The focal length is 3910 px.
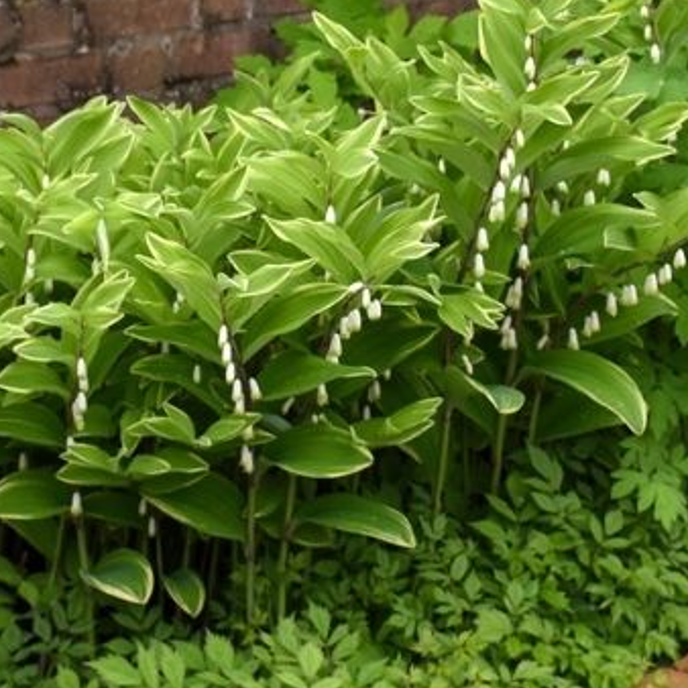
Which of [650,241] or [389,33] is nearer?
[650,241]

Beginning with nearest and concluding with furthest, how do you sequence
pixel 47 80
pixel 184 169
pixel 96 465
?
1. pixel 96 465
2. pixel 184 169
3. pixel 47 80

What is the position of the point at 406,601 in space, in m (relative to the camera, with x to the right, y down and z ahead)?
(0.09, 0.38, 5.77)

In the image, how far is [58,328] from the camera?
5723mm

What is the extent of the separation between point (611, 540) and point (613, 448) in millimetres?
344

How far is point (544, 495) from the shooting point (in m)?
6.10

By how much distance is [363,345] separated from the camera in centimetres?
580

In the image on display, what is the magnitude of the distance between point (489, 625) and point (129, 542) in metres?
0.55

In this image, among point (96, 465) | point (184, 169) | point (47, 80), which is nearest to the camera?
point (96, 465)

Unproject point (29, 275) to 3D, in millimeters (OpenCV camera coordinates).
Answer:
(-451, -98, 5605)

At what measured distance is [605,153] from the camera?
6.00 meters

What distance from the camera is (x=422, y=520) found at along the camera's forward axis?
19.7 ft

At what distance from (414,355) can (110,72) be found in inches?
82.6

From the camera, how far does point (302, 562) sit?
5.79 metres

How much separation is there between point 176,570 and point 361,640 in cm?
30

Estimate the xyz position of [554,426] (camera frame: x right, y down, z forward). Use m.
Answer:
(0.34, 0.13, 6.24)

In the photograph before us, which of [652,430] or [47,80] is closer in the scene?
[652,430]

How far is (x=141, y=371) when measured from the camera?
5459 millimetres

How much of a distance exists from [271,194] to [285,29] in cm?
231

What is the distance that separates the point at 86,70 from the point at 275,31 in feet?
1.76

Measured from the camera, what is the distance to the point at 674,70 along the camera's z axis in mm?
6536

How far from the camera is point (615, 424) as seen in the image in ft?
20.4
